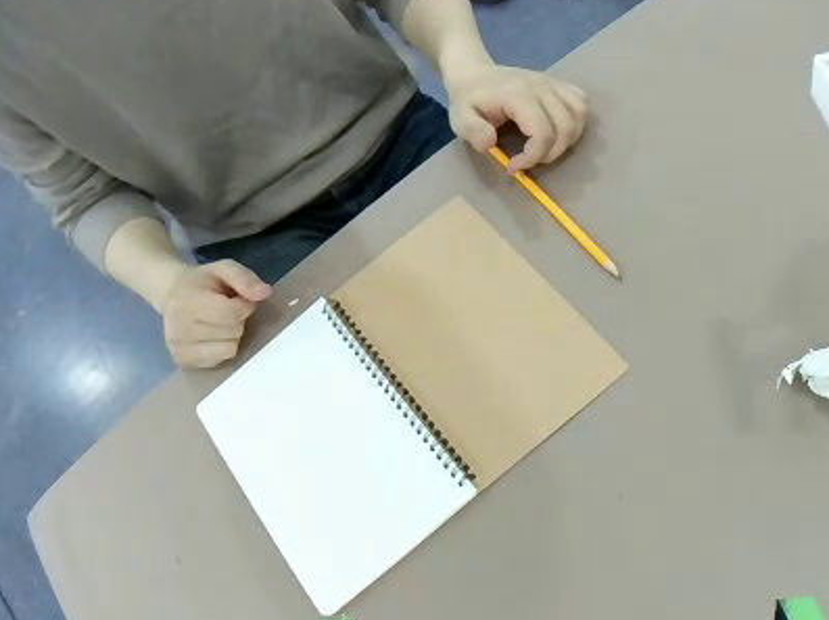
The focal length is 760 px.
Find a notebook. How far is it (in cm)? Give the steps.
Pixel: (412, 383)
Endpoints: (258, 514), (539, 278)
Size in pixels = √((539 − 258)² + (514 − 278)²) = 367 px
Real size ≈ 27.8 cm
Distance = focal length × real size ÷ size in pixels = 760 × 27.8 ÷ 367 = 57.6 cm
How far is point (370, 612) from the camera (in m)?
0.507
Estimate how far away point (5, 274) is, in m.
1.908
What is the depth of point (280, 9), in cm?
60.4
